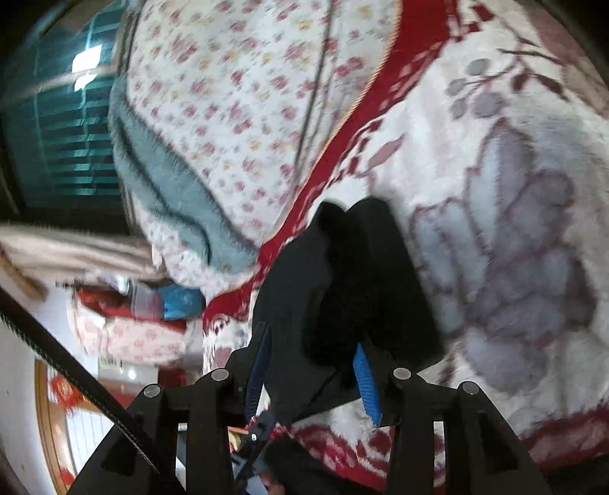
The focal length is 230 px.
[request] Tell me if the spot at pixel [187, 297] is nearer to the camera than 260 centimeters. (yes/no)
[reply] Yes.
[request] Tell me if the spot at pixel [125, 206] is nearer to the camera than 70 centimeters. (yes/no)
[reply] No.
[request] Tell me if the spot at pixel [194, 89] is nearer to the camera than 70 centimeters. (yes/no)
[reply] Yes.
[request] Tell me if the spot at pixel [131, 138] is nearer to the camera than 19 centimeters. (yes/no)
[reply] No.
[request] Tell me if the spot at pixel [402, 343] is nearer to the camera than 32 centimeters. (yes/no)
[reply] Yes.
